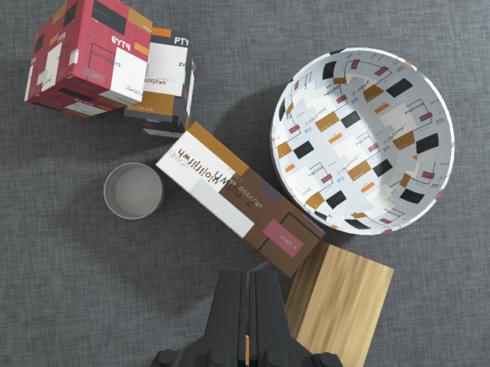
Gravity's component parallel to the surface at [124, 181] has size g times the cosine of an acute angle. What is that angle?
89 deg.

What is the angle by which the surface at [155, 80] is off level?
0 deg.

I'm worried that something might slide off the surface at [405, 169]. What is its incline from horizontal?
47 deg.

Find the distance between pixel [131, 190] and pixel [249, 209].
115 millimeters.

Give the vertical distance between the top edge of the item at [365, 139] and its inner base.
41 millimeters.

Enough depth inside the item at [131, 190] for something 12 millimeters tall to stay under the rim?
Yes.

